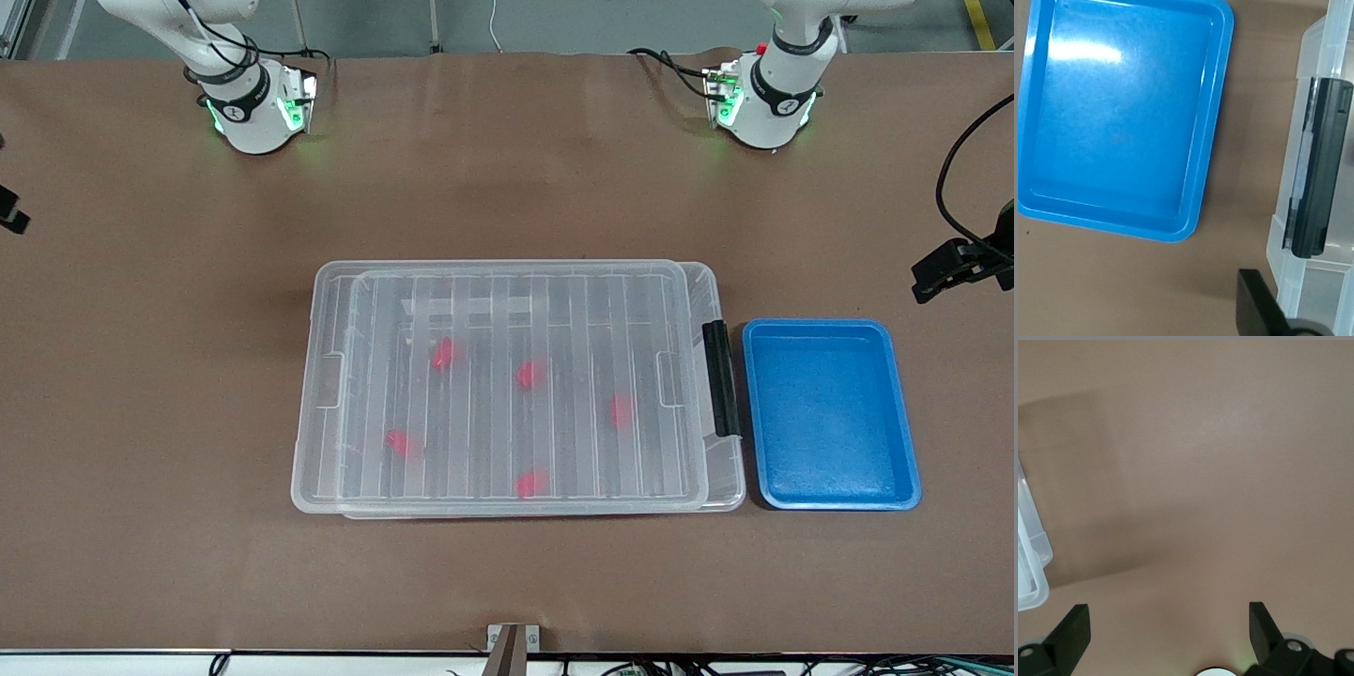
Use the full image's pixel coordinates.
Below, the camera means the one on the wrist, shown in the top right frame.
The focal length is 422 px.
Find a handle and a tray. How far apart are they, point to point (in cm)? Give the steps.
Handle: pixel (1320, 168), depth ~ 40.6 cm
Tray: pixel (1115, 119), depth ~ 58.3 cm
Offset in the image plane ~ 21.6 cm
Depth offset = 58.3 - 40.6 = 17.7 cm
Total distance = sqrt(offset in the image plane**2 + depth offset**2) = sqrt(21.6**2 + 17.7**2) = 27.9 cm
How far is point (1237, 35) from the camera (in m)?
0.562
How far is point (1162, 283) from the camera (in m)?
0.608
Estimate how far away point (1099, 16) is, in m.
0.568
